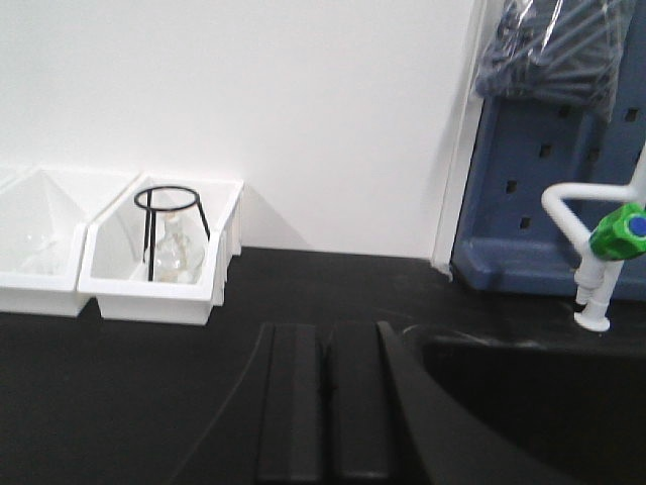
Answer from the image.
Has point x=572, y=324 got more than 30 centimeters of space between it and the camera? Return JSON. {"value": true}
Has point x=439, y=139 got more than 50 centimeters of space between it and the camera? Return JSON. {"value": true}
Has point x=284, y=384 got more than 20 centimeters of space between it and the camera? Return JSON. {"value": false}
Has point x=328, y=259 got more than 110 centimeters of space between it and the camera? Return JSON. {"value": false}
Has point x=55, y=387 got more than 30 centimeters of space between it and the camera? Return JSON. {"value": true}
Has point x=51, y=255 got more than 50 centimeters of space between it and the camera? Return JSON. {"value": true}
